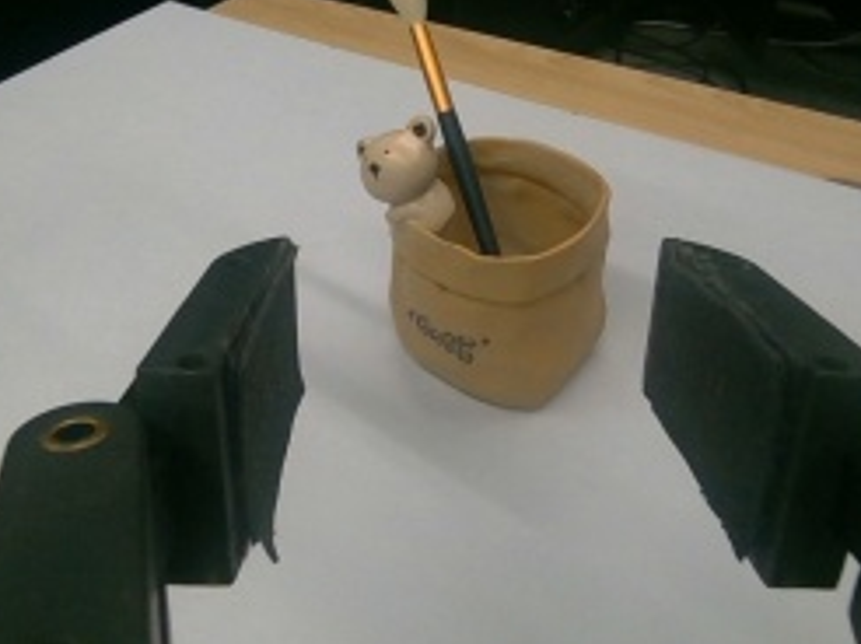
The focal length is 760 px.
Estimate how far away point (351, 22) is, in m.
0.631
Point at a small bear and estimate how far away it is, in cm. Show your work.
Location: (397, 155)
Edges: (393, 130), (415, 219)
Span in pixels = √((415 - 393)² + (219 - 130)²) = 92 px
Physical span ≈ 3.1 cm
Distance from the camera = focal length · physical span / span in pixels = 760 · 3.1 / 92 = 25.6 cm
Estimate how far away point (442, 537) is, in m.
0.257
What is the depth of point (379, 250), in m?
0.374
